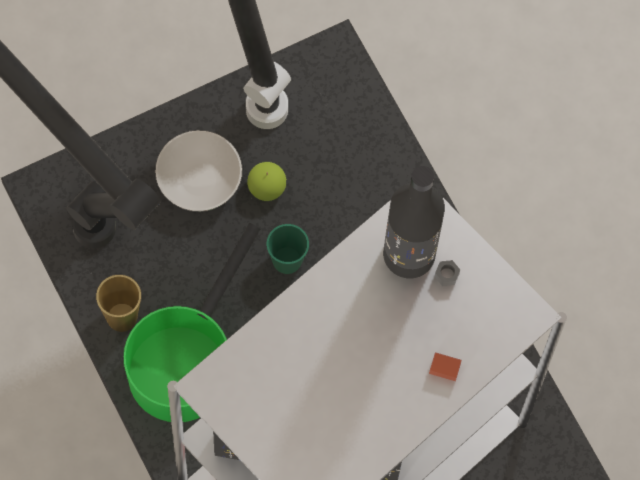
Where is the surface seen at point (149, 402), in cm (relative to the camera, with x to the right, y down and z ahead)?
(-27.3, 26.0, 397.4)

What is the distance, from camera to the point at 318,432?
3.481 meters

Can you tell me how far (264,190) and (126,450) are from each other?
875 mm

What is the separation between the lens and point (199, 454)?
12.281 feet

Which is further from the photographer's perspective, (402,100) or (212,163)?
(402,100)

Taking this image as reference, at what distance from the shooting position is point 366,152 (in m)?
4.221

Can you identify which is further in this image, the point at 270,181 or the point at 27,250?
the point at 27,250

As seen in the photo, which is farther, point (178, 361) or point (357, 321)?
point (178, 361)

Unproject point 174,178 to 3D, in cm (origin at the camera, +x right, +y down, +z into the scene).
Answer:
(-24.5, -10.4, 418.8)

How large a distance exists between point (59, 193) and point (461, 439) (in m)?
0.864

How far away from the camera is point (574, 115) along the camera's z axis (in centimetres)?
507.5

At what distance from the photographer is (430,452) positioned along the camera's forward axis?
147.78 inches

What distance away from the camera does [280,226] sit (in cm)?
408.6

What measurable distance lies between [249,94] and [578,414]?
1.112m

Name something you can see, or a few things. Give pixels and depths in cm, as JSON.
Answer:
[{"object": "bottle", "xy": [414, 226], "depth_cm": 338.0}, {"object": "bowl", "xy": [198, 170], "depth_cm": 419.8}]

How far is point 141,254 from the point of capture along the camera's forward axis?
414.7cm

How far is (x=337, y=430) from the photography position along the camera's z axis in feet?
11.425

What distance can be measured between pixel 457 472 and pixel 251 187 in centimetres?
58.8
